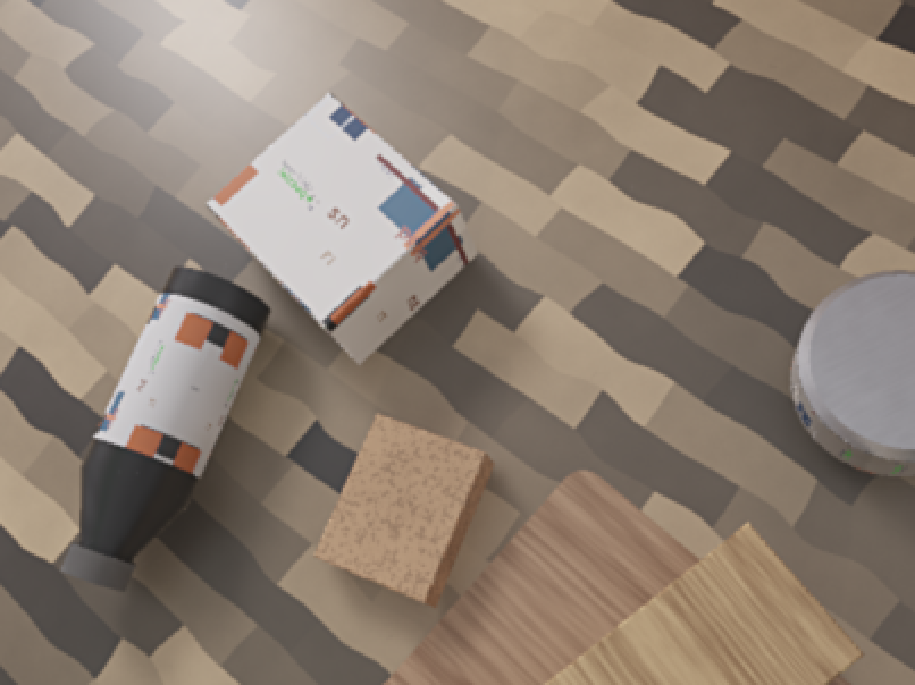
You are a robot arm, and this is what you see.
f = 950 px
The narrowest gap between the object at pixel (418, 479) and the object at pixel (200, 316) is 7 cm.
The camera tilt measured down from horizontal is 65 degrees.
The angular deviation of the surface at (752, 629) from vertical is 90 degrees.
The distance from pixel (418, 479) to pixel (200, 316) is 13 cm.
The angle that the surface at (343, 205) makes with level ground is 0 degrees.
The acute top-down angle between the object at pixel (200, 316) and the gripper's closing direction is 68 degrees.
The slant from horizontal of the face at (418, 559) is 0 degrees.
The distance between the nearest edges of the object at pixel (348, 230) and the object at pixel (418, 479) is 4 cm.
